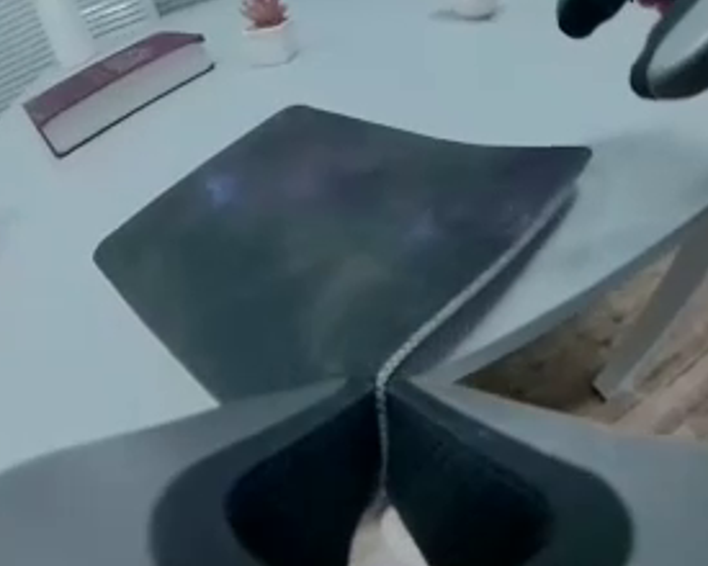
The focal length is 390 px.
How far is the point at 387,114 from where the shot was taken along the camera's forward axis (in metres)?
0.288

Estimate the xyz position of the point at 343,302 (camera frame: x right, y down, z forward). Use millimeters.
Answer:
(-5, 9, 187)

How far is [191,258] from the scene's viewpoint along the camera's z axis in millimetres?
223

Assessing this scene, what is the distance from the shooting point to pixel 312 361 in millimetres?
172

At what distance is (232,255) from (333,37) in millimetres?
365

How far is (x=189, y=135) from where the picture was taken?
32.7 cm

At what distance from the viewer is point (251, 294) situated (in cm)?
19.9

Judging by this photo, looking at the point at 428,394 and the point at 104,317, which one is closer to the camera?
the point at 428,394

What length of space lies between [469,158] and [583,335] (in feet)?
2.741

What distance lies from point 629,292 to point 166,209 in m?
1.079

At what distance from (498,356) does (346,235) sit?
100 millimetres

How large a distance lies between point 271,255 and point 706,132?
32.1 cm

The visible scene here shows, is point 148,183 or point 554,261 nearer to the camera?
point 554,261

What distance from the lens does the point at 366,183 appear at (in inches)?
9.30

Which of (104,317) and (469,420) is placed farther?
(104,317)

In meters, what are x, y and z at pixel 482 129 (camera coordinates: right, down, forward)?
(0.093, -0.108, 0.255)

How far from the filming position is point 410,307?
179mm

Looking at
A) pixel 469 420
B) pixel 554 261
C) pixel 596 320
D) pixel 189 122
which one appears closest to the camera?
pixel 469 420

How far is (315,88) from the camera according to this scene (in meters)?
0.340

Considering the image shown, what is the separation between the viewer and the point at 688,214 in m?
0.176

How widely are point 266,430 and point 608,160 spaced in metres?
0.249

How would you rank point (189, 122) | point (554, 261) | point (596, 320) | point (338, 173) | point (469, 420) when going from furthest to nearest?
1. point (596, 320)
2. point (189, 122)
3. point (338, 173)
4. point (554, 261)
5. point (469, 420)

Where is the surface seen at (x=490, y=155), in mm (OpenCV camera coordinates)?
(88, -80, 229)
